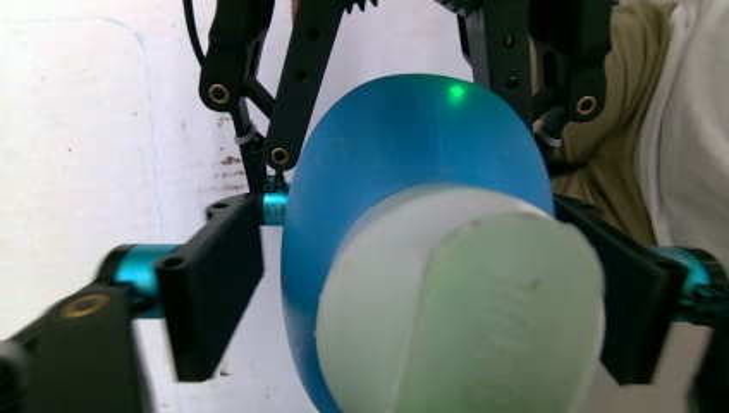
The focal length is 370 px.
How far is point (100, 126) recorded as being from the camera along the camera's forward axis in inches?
11.68

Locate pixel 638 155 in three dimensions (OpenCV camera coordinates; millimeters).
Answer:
(313, -56, 419)

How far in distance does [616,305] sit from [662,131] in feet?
1.418

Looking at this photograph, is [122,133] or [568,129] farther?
[568,129]

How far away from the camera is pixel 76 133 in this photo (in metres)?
0.296

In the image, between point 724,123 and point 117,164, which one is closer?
point 117,164

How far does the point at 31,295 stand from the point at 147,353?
0.104 meters

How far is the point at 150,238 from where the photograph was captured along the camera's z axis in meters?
0.304

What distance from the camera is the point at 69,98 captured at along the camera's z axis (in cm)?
29.4

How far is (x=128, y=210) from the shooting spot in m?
0.302

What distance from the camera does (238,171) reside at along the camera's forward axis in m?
0.303

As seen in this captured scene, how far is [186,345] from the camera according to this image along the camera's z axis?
2.85 inches

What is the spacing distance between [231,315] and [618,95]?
19.33 inches

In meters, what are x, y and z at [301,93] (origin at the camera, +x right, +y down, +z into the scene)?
(-0.017, -0.030, 0.101)

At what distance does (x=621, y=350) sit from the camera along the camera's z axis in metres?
0.074

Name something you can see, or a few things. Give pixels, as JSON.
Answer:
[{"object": "bottle", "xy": [413, 155]}, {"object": "cap", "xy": [465, 319]}]

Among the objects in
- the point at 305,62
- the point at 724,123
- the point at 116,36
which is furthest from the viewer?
the point at 724,123

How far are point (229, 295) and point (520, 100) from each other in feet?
0.295
